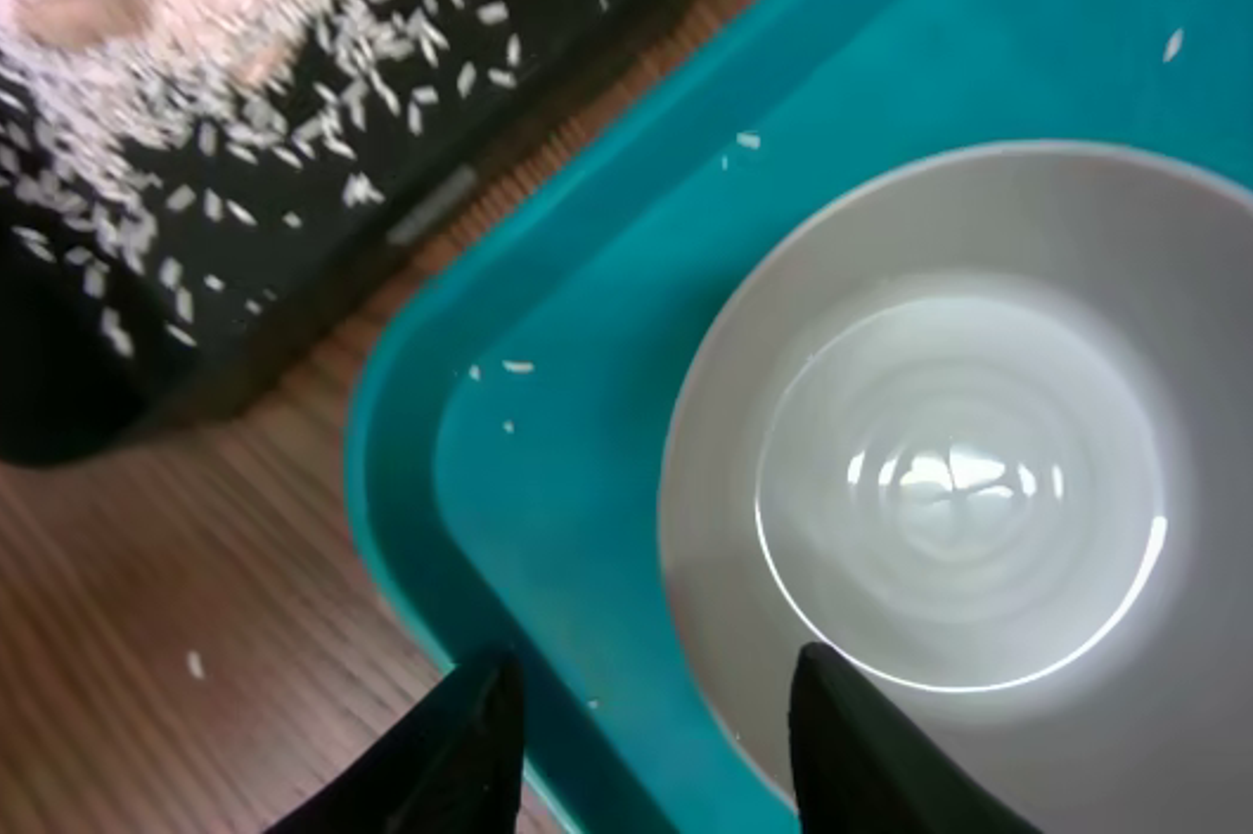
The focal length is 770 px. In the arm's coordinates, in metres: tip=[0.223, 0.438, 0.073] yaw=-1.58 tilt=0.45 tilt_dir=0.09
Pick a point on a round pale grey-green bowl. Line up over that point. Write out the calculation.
Round pale grey-green bowl: at (958, 489)
Where the gripper would land: (665, 604)
Error right in the picture ≈ 0.061 m
Error up in the picture ≈ 0.019 m
Picture right, in the arm's axes = (cos(yaw), sin(yaw)) = (cos(-1.58), sin(-1.58)) = (-0.009, -1.000)
Picture up, in the arm's axes = (-sin(yaw), cos(yaw)) = (1.000, -0.009)
Move = error right × picture right + error up × picture up = 0.061 × (-0.009, -1.000) + 0.019 × (1.000, -0.009) = (0.018, -0.061) m
Goal = tip + move = (0.223, 0.438) + (0.018, -0.061) = (0.241, 0.377) m
Distance to move = √(0.018² + (-0.061)²) = 0.064 m
Lined up already (within 0.02 m)? 0.064 ≥ 0.02, so no
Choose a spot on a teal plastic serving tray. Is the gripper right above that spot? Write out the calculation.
Teal plastic serving tray: at (522, 482)
Where the gripper would land: (665, 604)
Error right in the picture ≈ -0.034 m
Error up in the picture ≈ 0.019 m
Picture right, in the arm's axes = (cos(yaw), sin(yaw)) = (cos(-1.58), sin(-1.58)) = (-0.009, -1.000)
Picture up, in the arm's axes = (-sin(yaw), cos(yaw)) = (1.000, -0.009)
Move = error right × picture right + error up × picture up = -0.034 × (-0.009, -1.000) + 0.019 × (1.000, -0.009) = (0.019, 0.034) m
Goal = tip + move = (0.223, 0.438) + (0.019, 0.034) = (0.242, 0.472) m
Distance to move = √(0.019² + 0.034²) = 0.039 m
Lined up (within 0.02 m)? 0.039 ≥ 0.02, so no
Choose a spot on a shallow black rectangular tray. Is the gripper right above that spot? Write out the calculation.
Shallow black rectangular tray: at (190, 292)
Where the gripper would land: (665, 604)
Error right in the picture ≈ -0.116 m
Error up in the picture ≈ 0.063 m
Picture right, in the arm's axes = (cos(yaw), sin(yaw)) = (cos(-1.58), sin(-1.58)) = (-0.009, -1.000)
Picture up, in the arm's axes = (-sin(yaw), cos(yaw)) = (1.000, -0.009)
Move = error right × picture right + error up × picture up = -0.116 × (-0.009, -1.000) + 0.063 × (1.000, -0.009) = (0.064, 0.115) m
Goal = tip + move = (0.223, 0.438) + (0.064, 0.115) = (0.287, 0.553) m
Distance to move = √(0.064² + 0.115²) = 0.132 m
Lined up (within 0.02 m)? 0.132 ≥ 0.02, so no
